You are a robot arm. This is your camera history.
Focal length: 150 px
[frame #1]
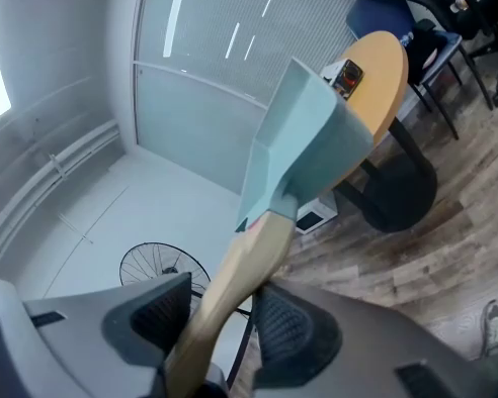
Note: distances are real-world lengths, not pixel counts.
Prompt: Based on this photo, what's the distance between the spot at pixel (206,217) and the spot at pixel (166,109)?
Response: 1.28 metres

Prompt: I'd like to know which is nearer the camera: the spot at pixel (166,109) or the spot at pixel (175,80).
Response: the spot at pixel (175,80)

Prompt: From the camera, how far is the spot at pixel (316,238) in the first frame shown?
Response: 1.39 metres

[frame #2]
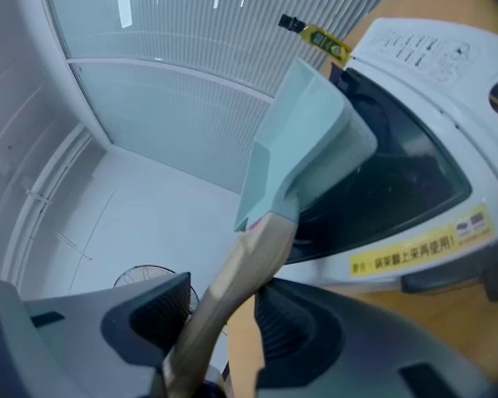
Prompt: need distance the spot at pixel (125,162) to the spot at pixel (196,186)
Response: 1.02 metres

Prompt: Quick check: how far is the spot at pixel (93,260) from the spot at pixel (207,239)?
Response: 1.35 metres

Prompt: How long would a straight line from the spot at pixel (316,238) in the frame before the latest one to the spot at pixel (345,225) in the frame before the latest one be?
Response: 0.32 metres

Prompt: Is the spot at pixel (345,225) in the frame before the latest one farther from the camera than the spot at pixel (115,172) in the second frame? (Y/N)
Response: N

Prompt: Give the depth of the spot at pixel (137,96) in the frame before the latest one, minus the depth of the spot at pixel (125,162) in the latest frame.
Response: -0.31 metres

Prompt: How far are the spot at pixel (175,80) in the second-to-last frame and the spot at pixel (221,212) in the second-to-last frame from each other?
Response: 1.48 metres

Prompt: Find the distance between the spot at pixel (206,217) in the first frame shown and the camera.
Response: 1.70 metres

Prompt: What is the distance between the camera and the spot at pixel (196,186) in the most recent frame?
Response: 1.61 metres

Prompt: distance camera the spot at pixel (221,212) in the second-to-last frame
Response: 1.80 metres

